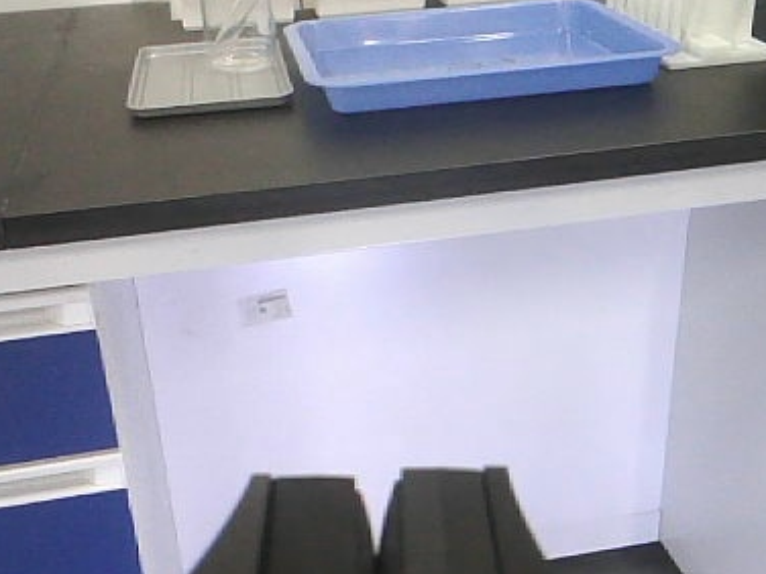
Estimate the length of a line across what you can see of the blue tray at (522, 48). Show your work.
True size ~ 32.8 cm
Edge pixels: (296, 70), (670, 35)
Apparent size = sqrt((670 - 296)**2 + (70 - 35)**2) = 376 px
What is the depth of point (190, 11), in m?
1.15
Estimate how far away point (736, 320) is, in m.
1.12
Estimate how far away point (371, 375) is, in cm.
121.4
